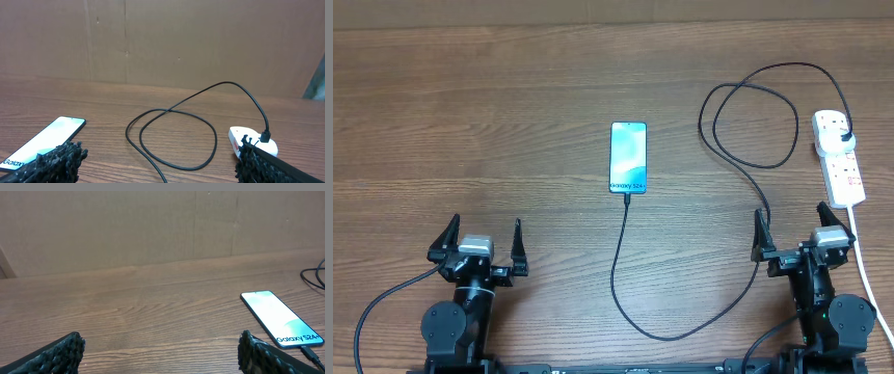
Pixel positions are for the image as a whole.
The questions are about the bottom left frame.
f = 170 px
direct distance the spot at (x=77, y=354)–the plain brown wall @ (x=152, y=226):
531 mm
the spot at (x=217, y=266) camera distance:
560 mm
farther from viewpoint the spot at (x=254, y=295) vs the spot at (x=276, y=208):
The spot at (x=276, y=208)
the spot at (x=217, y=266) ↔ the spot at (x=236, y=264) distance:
66 mm
